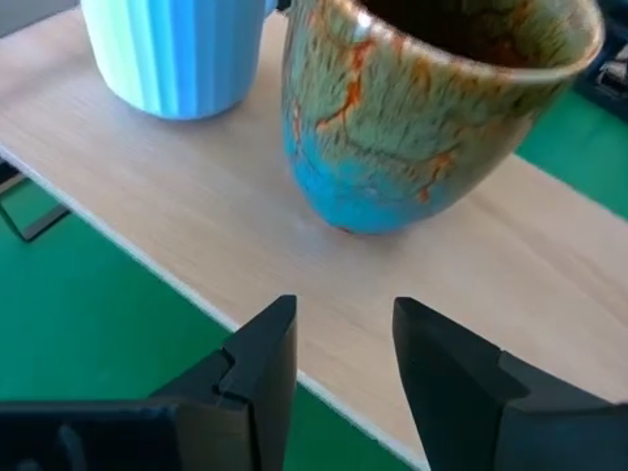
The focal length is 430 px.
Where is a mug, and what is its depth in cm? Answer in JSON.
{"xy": [175, 46], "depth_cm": 18.1}
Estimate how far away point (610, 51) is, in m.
0.560
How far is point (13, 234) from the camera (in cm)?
33.8
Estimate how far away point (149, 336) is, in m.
0.321
